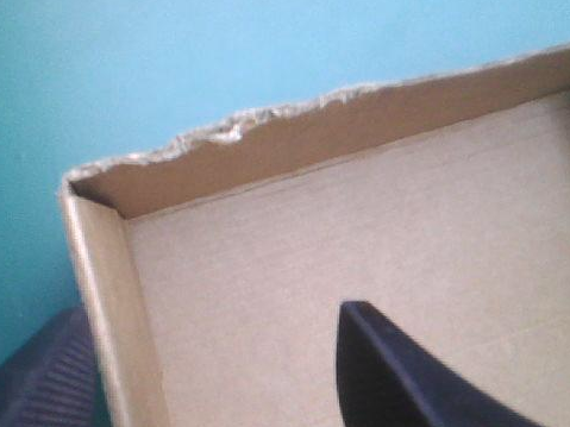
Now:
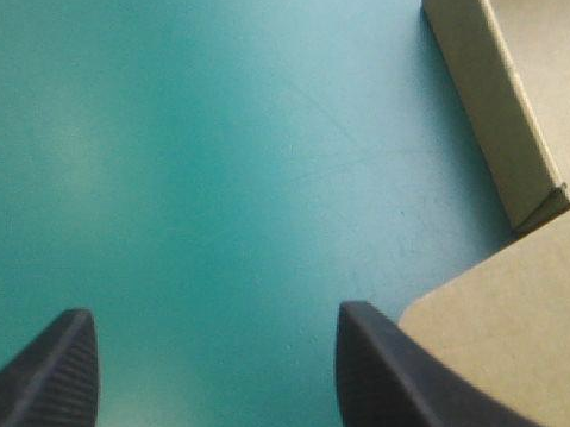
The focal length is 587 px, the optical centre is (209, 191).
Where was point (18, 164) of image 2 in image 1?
out of view
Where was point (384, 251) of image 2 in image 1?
out of view
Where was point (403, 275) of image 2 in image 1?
out of view
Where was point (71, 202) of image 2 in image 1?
out of view
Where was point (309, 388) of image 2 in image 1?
out of view
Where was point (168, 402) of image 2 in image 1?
out of view
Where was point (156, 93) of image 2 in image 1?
out of view
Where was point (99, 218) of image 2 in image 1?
out of view
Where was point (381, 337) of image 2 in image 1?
on the gripper
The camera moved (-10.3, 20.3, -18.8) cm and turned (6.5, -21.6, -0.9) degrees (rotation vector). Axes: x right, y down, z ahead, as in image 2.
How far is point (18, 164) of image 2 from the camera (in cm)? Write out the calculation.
Match in image 1: out of view, so can't triangulate
Depth ≈ 48.4 cm
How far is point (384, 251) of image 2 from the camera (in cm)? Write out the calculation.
Match in image 1: out of view, so can't triangulate
Depth ≈ 38.2 cm
